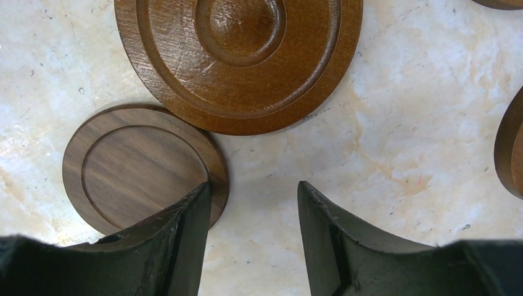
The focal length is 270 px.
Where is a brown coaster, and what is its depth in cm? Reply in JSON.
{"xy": [140, 157], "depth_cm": 14.4}
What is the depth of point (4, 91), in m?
0.131
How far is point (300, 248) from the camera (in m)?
0.181
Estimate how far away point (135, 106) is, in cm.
13.4
